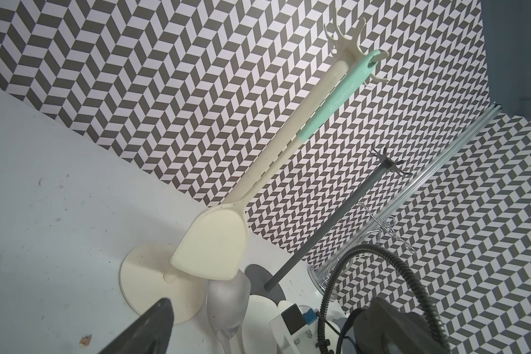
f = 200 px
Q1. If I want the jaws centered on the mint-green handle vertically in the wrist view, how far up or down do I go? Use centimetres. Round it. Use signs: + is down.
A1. -9

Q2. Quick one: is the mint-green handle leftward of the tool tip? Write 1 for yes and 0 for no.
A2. 0

